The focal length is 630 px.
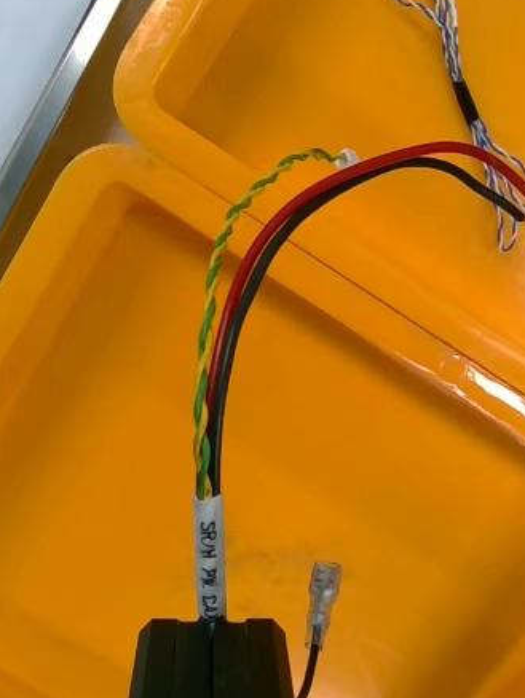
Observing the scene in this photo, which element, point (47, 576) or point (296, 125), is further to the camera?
point (47, 576)

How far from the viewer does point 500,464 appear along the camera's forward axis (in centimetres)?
33.7

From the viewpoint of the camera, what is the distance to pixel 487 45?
29.3cm

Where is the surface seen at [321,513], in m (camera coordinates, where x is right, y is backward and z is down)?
(0.031, -0.337, 0.087)

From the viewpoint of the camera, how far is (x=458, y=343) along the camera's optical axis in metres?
0.26

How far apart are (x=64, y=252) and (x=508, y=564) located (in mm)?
281

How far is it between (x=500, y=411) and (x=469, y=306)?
2.87 inches

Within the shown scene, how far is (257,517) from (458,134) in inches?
8.47

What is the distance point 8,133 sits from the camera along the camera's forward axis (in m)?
0.29

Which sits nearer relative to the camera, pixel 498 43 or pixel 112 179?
pixel 112 179

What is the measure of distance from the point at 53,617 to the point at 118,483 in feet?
0.29

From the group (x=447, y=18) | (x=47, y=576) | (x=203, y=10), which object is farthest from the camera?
(x=47, y=576)

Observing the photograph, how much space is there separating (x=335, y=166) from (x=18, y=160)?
5.70 inches

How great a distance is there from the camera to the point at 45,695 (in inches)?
13.72

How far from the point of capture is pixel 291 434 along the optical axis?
0.33 meters

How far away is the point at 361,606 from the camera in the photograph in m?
0.35

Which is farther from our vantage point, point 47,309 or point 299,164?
point 299,164

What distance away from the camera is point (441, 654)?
35.8 centimetres

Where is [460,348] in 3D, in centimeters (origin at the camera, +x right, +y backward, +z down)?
(7.8, -25.6, 0.0)

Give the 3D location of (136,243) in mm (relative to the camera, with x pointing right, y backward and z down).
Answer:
(-62, -304, -52)

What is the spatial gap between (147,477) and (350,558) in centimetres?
11.7

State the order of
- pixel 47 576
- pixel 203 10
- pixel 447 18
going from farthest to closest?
pixel 47 576
pixel 447 18
pixel 203 10

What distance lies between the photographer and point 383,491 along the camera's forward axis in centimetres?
33.6
